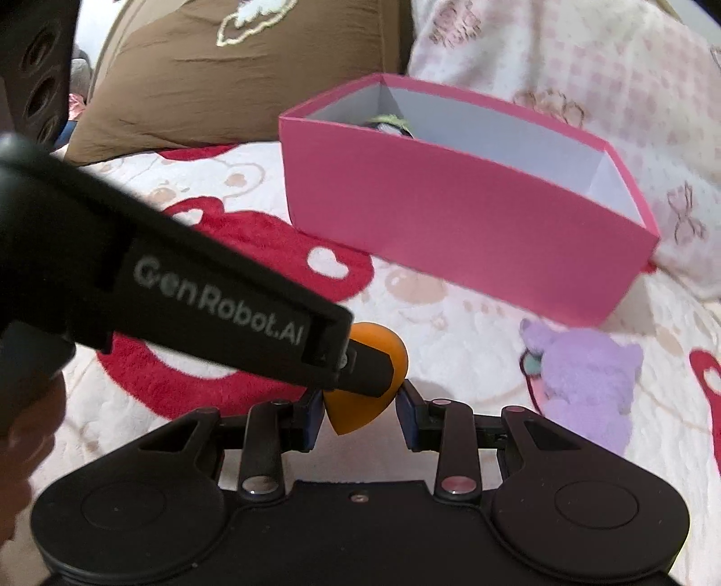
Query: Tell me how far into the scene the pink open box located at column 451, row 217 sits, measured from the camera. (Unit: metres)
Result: It's about 0.219 m away.
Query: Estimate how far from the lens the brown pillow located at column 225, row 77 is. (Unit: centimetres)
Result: The brown pillow located at column 225, row 77 sits about 36.2 cm away.
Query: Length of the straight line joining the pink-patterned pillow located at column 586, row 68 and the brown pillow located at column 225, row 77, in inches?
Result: Approximately 18.6 in.
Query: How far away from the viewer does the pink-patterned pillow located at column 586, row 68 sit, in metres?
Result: Roughly 0.246 m from the viewpoint.
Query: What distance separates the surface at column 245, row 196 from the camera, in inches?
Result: 13.0 in or so.
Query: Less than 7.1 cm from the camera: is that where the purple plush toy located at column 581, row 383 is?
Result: No.
